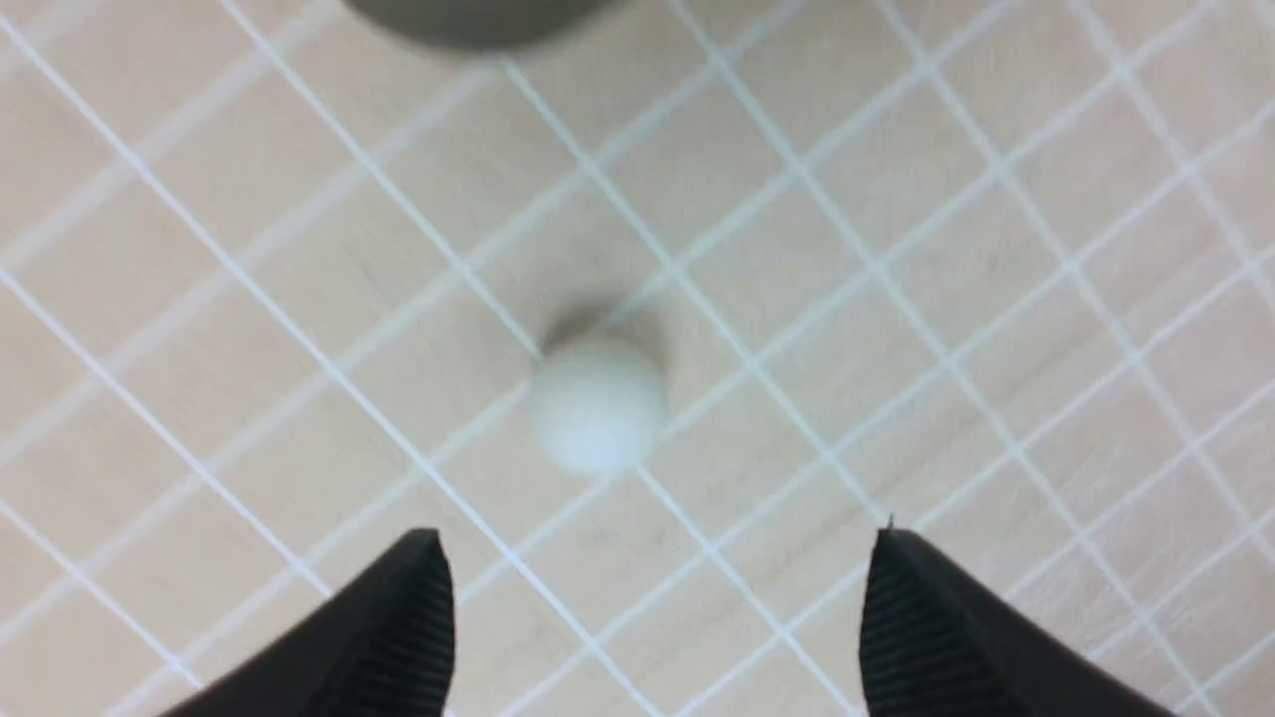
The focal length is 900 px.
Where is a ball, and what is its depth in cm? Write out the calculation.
Pixel: (600, 394)
Endpoints: (528, 406), (668, 406)
Size in pixels = 668 - 528 = 140 px
Actual size ~ 3.6 cm
Depth = focal length * actual size / size in pixels = 900 * 3.6 / 140 = 23.1 cm
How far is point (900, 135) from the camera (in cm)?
25.3
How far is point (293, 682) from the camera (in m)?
0.079
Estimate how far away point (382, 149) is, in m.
0.237
